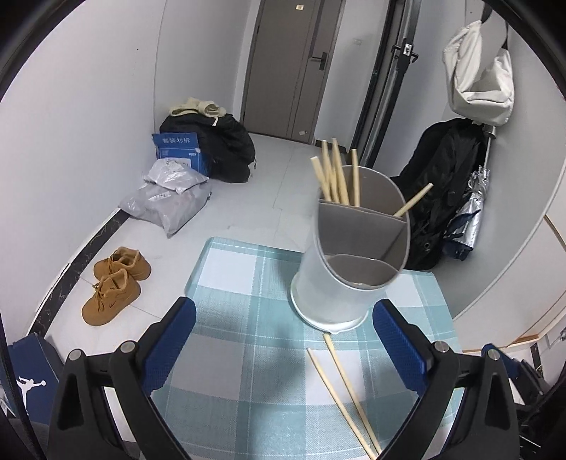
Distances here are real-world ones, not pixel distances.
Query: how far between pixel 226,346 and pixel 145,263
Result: 26.4 inches
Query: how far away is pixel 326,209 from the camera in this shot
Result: 8.6 inches
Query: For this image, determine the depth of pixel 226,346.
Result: 8.9 inches
